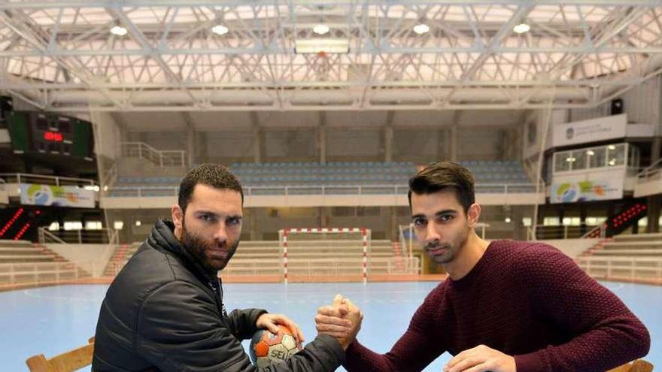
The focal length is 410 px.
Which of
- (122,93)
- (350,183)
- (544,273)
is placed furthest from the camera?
(350,183)

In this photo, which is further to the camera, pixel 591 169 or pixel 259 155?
pixel 259 155

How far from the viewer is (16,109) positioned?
76.3ft

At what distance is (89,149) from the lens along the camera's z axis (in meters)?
23.5

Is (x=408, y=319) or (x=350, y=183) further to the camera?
(x=350, y=183)

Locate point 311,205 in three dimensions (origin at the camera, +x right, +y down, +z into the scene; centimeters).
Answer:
(-115, 117, 2438)

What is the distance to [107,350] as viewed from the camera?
6.00 feet

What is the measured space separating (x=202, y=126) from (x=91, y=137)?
24.4ft

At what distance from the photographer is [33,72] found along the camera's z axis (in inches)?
818

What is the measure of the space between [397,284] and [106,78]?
17183 millimetres

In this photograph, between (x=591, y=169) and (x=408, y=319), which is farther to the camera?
(x=591, y=169)

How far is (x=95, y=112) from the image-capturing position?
78.2 ft

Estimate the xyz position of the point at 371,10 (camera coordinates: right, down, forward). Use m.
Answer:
(1.90, -8.12, 18.89)

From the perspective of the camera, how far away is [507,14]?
19.3 metres

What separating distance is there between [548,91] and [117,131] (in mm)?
26907

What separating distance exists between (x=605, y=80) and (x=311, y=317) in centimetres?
1867

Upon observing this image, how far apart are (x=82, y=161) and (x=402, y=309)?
21.8 m

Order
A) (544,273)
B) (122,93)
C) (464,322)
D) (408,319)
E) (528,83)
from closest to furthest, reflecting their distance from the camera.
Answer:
1. (544,273)
2. (464,322)
3. (408,319)
4. (528,83)
5. (122,93)

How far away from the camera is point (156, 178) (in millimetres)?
26828

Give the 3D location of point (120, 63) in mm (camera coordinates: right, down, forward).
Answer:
(-12019, -7009, 23297)

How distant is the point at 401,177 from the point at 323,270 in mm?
11273

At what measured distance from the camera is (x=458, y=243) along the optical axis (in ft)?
6.35

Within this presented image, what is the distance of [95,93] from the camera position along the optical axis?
22.2m
